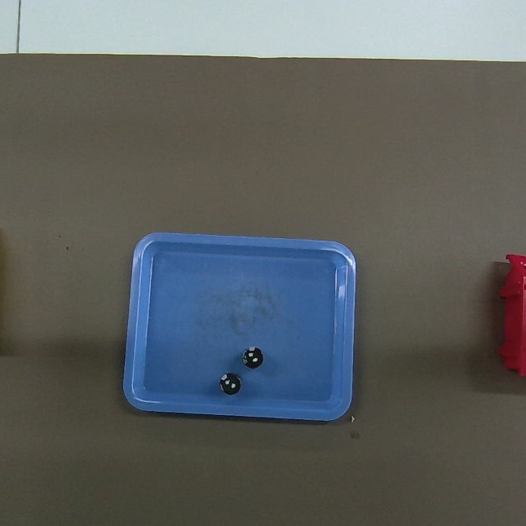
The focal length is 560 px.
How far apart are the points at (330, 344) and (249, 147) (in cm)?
33.5
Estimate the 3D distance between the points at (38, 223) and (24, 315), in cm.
14.5
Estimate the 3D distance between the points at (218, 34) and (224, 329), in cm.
48.0
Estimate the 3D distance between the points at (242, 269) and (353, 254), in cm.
17.1
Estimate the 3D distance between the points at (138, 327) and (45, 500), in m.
0.285
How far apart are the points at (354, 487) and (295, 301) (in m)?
0.287
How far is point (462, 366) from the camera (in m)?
0.844
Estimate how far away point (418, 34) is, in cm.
90.7
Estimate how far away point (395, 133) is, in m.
0.885
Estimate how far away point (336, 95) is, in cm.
89.1
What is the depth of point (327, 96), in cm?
89.0
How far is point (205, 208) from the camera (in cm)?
87.6
